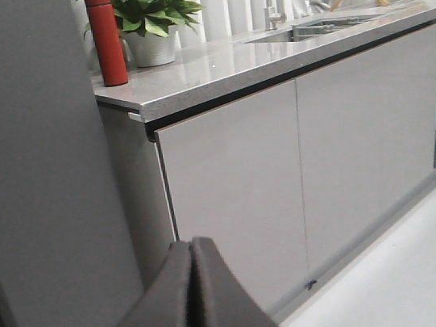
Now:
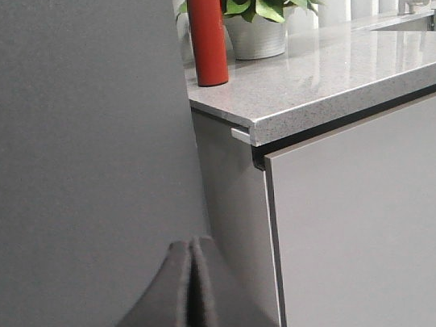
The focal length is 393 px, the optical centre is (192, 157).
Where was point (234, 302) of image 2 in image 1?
on the gripper
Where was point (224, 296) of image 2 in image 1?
on the gripper
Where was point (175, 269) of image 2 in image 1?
on the gripper
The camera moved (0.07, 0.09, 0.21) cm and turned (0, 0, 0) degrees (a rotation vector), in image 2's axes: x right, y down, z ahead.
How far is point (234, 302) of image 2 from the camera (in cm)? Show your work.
Match in image 1: it moves with the camera, so can't triangulate
Depth by eye: about 7.9 cm
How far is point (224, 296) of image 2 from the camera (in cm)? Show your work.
Match in image 1: it moves with the camera, so can't triangulate
Depth by eye: about 8.1 cm
